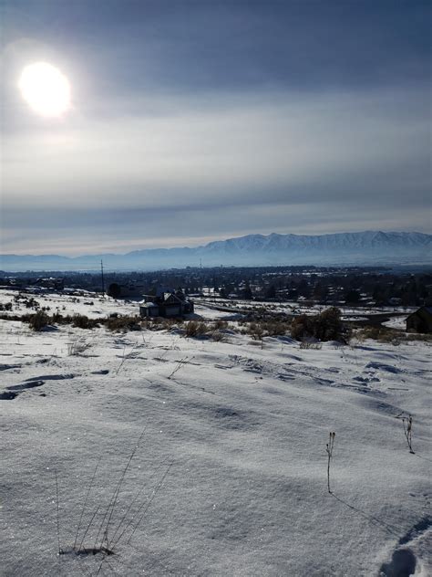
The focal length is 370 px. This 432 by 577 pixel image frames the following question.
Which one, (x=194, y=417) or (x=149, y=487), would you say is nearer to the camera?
(x=149, y=487)

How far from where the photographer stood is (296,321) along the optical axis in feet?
34.9

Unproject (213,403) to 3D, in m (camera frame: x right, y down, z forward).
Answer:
(-0.02, 1.04, 3.34)

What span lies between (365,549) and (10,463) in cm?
197

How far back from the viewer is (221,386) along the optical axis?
12.6 feet

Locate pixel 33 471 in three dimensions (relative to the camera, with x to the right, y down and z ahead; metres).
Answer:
(-1.03, 1.03, 2.09)

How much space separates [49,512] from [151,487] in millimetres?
527

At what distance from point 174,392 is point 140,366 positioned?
1060mm

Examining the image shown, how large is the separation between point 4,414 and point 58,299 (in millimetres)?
36873

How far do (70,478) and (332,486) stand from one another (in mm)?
1559

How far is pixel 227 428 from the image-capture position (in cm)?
297

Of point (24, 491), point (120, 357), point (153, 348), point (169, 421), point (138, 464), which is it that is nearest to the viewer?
point (24, 491)

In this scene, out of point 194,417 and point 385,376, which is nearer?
point 194,417

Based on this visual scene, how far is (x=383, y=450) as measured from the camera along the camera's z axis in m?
2.94

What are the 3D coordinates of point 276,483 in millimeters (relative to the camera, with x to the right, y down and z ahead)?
(370, 1188, 2252)

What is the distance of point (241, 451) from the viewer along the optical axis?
2.62 metres

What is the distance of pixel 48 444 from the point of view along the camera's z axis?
92.8 inches

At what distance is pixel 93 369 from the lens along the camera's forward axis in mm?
4117

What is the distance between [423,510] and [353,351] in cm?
588

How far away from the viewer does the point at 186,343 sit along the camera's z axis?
6984 millimetres

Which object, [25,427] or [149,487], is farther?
[25,427]

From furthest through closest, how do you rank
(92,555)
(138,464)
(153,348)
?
1. (153,348)
2. (138,464)
3. (92,555)

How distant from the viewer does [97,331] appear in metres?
9.05
